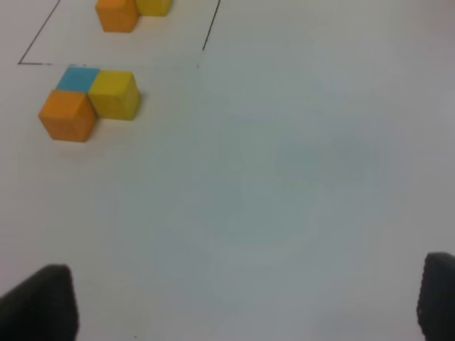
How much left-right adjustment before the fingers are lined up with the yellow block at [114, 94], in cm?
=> That's 11.3 cm left.
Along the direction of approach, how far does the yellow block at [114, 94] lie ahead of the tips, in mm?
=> The yellow block at [114, 94]: 362 mm.
